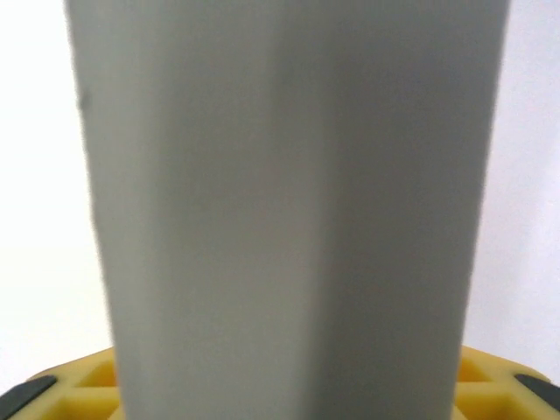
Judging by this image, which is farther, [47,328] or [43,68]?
[47,328]

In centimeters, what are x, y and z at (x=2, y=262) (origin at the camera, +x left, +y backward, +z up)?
(10.4, -12.6, -2.0)

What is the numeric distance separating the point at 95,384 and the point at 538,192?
0.19m

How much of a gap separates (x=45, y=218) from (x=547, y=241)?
226 millimetres

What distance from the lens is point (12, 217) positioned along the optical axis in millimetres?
123

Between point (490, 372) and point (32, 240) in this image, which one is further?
point (32, 240)

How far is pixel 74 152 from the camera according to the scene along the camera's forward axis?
12.1 cm

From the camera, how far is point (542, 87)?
0.488 feet

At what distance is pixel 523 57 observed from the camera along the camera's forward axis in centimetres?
14.4

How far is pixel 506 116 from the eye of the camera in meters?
0.15

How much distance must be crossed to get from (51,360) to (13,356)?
0.044 ft

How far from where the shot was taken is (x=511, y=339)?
18.2 cm

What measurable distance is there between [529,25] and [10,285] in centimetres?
23.2

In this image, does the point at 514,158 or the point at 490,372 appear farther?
the point at 514,158

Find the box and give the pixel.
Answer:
[288, 201]

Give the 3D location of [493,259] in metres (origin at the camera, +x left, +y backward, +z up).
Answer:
(-0.105, -0.167, -0.025)

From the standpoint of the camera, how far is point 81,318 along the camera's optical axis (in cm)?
13.7

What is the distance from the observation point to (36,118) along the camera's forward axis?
4.59 inches
